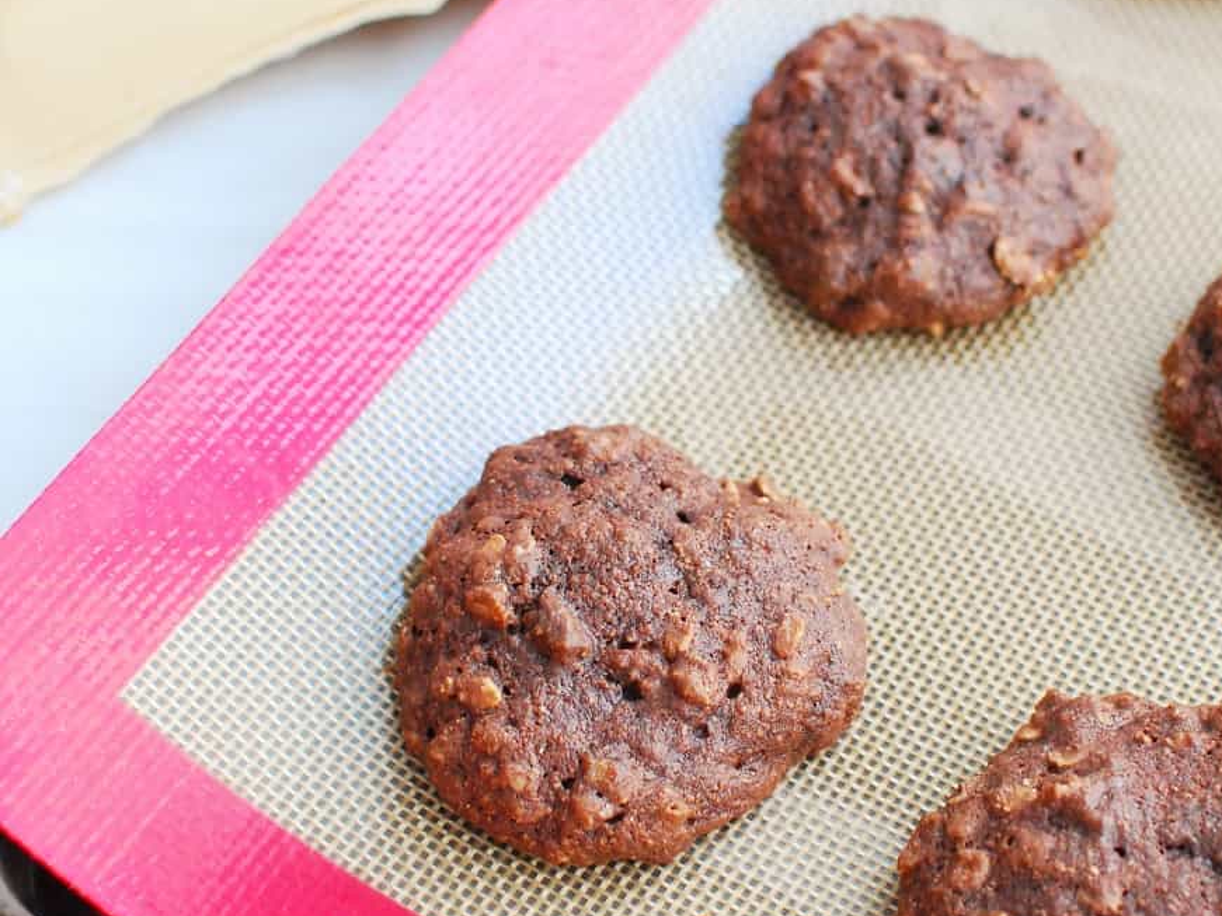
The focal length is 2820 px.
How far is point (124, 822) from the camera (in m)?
0.353
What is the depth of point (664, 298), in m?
0.396
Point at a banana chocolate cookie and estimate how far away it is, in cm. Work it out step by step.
Pixel: (623, 647)
Opposite edges: (396, 693), (849, 601)
Span in the image = √((849 - 396)² + (693 - 601)²) = 462 px
Actual span ≈ 5.9 cm
Distance = focal length · actual span / span in the image = 2820 · 5.9 / 462 = 36.0 cm
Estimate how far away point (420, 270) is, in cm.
38.7
